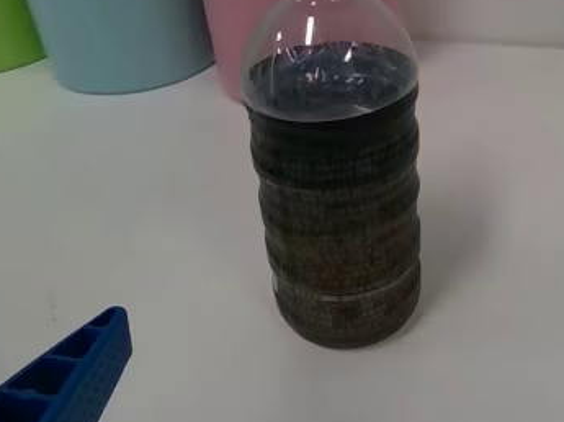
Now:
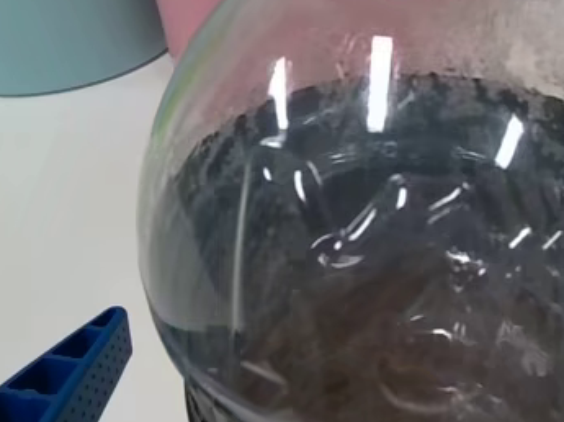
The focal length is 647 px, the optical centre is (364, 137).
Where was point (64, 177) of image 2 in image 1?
[155, 136]
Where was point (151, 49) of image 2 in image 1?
[201, 64]
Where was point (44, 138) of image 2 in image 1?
[138, 116]
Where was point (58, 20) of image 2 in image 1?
[145, 41]
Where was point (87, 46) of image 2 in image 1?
[162, 59]
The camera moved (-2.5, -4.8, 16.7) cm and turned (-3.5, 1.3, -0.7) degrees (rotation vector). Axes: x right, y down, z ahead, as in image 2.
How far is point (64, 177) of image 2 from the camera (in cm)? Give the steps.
Match in image 1: (155, 136)
Lens distortion: small
Corrected for the turn = (155, 136) rotated by (3.5, -1.3, 0.7) degrees = (138, 94)
Disparity in y = 94 - 177 = -83 px
Pixels from centre = 94 - 137 = -43 px
Depth = (focal length · move down - pixels from centre · move ahead) / disparity = (647 · (-4.8) - (-43) · 16.7) / (-83) = (-3105.6 - (-718.1)) / (-83) = -2387.5 / (-83) = 28.8 cm
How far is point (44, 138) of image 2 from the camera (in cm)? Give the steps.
Match in image 1: (138, 116)
Lens distortion: small
Corrected for the turn = (138, 116) rotated by (3.5, -1.3, 0.7) degrees = (121, 73)
Disparity in x = 121 - 44 = 77 px
Pixels from centre = 121 - 364 = -243 px
Depth = (focal length · move right - pixels from centre · move ahead) / disparity = (647 · (-2.5) - (-243) · 16.7) / 77 = (-1617.5 - (-4058.1)) / 77 = 2440.6 / 77 = 31.7 cm
